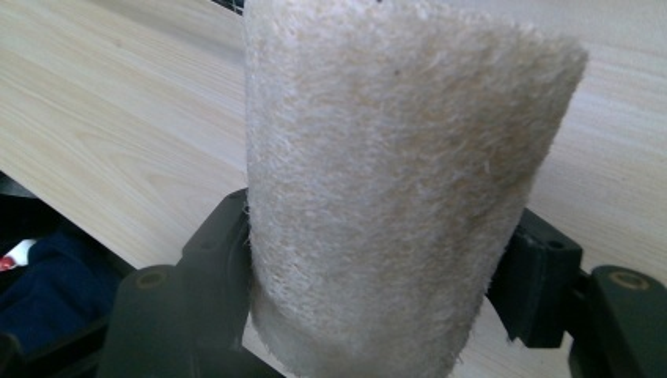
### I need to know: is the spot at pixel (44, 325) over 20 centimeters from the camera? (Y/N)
Y

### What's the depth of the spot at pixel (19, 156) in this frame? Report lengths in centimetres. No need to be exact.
30 centimeters

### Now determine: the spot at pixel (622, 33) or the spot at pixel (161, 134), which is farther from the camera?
The spot at pixel (161, 134)

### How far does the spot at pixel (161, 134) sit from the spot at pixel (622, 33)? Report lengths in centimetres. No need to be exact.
26 centimeters

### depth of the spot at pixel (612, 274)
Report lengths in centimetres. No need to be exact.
7 centimeters

